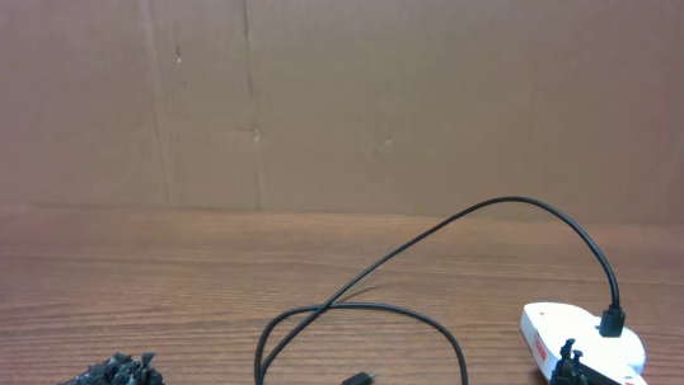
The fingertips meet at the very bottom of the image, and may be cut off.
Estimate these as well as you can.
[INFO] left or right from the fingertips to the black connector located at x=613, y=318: right
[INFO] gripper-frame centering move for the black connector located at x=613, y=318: 18 centimeters right, then 11 centimeters down
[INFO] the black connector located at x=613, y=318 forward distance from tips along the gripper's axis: 17 centimeters
